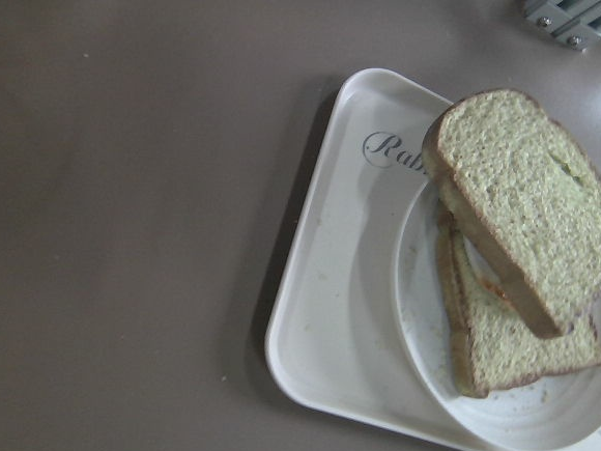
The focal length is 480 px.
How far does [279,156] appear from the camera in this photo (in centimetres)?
30.0

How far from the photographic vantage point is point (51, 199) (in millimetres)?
249

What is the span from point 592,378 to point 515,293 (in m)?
0.132

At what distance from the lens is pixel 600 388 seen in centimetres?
35.1

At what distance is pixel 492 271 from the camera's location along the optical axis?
30.8 cm

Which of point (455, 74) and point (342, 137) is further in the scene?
point (455, 74)

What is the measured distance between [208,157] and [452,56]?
0.673 ft

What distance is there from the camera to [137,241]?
260 millimetres

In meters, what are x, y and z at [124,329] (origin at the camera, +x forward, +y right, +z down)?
(0.250, -0.092, 0.054)

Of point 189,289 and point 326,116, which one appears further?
point 326,116

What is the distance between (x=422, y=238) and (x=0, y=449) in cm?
26.5

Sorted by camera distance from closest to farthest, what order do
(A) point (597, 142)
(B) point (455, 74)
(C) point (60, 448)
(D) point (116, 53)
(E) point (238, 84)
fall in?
1. (C) point (60, 448)
2. (D) point (116, 53)
3. (E) point (238, 84)
4. (B) point (455, 74)
5. (A) point (597, 142)

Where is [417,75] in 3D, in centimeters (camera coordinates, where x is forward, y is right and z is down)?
(35.0, 8.3, -10.8)

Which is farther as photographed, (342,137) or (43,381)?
(342,137)

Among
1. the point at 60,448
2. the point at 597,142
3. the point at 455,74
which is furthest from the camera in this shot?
the point at 597,142

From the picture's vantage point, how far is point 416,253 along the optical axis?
0.322 meters

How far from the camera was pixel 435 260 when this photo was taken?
0.327 meters

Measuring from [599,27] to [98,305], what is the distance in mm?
414

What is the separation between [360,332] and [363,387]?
3.3 cm

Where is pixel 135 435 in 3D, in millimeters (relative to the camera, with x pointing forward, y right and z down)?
(243, -85, 108)

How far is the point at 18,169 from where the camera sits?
24.6 cm

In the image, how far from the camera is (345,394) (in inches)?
11.11

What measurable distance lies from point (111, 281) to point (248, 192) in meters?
0.092
